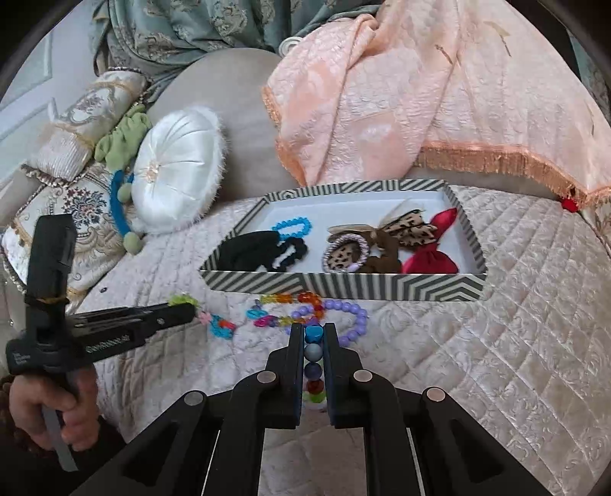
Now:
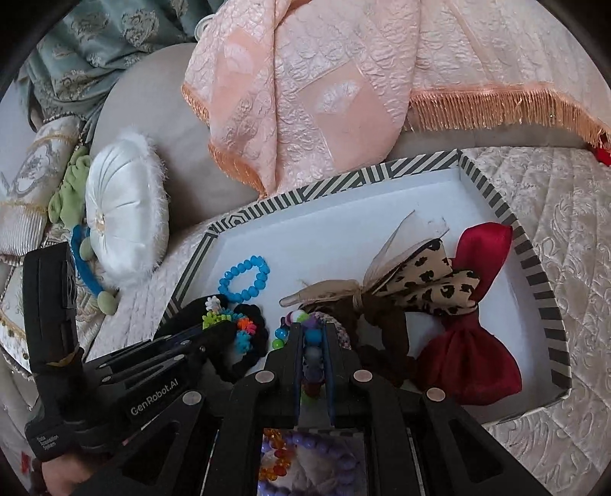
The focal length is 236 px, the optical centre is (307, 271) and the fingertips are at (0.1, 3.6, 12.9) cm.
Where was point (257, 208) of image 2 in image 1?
[306, 190]
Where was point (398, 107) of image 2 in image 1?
[414, 148]
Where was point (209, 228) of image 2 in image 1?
[265, 196]
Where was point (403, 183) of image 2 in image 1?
[406, 194]
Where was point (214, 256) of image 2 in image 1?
[262, 217]
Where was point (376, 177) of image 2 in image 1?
[390, 187]
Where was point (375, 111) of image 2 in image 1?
[398, 148]
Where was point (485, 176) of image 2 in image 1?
[459, 200]
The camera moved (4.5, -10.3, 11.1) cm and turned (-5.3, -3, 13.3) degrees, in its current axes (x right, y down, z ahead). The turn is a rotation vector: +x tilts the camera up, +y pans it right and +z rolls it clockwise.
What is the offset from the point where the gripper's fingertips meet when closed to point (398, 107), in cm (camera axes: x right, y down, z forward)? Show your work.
Match in image 1: (414, 148)
Lens distortion: too large to triangulate
Estimated depth ≈ 21.0 cm
Right of the camera ≈ 10.5 cm
Down from the camera ≈ -19.0 cm
Offset = (right, down, depth) - fingertips = (10.5, -19.0, 21.0) - (0.1, 3.6, 12.9) = (10.4, -22.6, 8.1) cm
Between the fingers? no
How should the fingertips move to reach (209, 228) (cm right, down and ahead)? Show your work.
Match in image 1: (265, 196)
Lens distortion: too large to triangulate
Estimated depth ≈ 31.0 cm
Right of the camera ≈ -14.0 cm
Down from the camera ≈ -6.0 cm
Offset = (right, down, depth) - fingertips = (-14.0, -6.0, 31.0) - (0.1, 3.6, 12.9) = (-14.1, -9.6, 18.1) cm
Between the fingers? no
